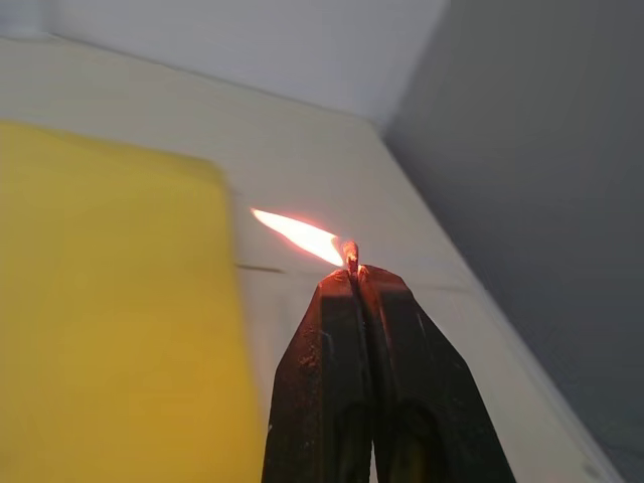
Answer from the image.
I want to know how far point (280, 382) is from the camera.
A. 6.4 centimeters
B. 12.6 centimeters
A
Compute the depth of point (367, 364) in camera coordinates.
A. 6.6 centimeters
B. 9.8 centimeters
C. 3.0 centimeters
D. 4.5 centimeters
A
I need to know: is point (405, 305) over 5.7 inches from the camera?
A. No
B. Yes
A
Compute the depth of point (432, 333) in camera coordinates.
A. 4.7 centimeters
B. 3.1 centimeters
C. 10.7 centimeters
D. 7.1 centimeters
D
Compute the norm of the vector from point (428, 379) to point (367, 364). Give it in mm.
10 millimeters
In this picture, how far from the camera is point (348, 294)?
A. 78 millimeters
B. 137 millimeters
A
